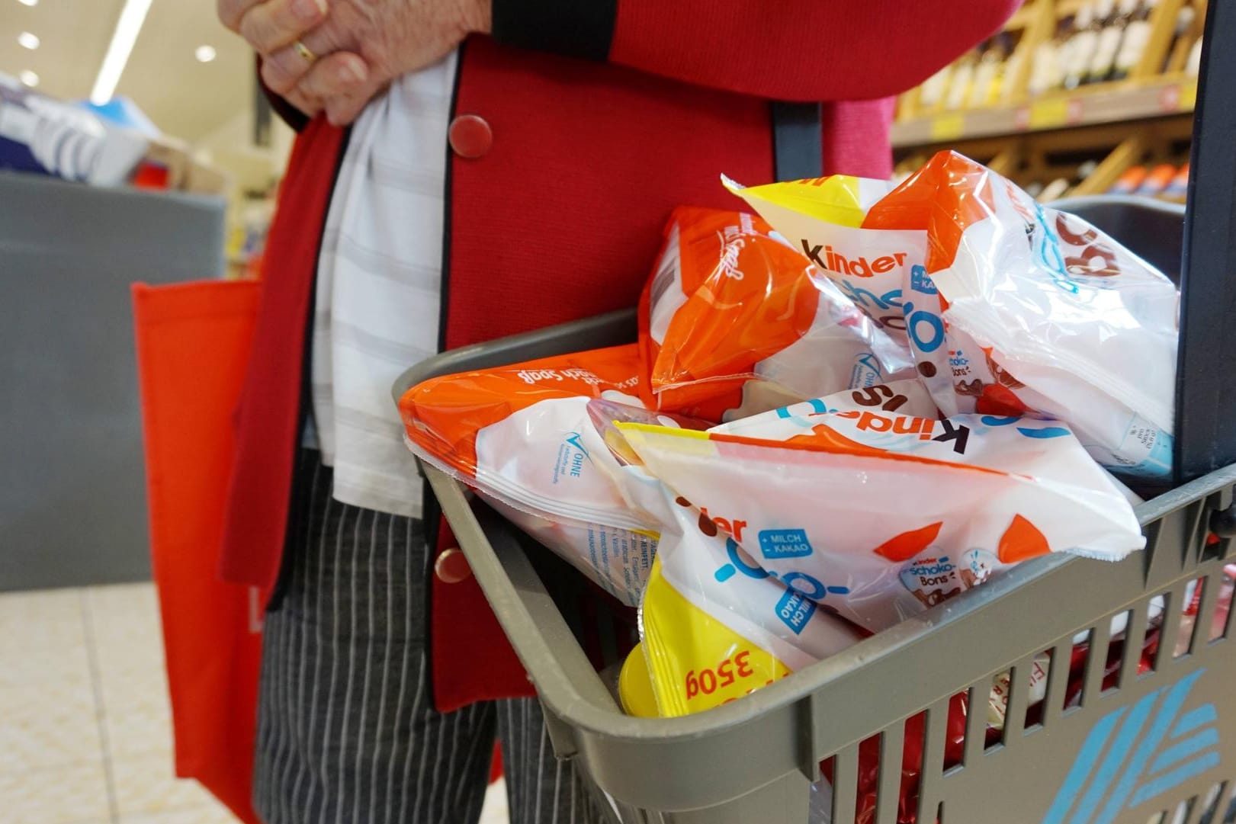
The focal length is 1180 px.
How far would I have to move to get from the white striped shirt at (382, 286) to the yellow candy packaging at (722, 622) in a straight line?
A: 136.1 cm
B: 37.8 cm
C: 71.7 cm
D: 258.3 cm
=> B
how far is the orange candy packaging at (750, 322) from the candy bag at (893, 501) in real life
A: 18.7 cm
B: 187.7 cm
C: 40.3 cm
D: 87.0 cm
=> A
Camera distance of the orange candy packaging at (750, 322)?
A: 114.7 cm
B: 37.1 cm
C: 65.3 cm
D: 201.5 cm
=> C
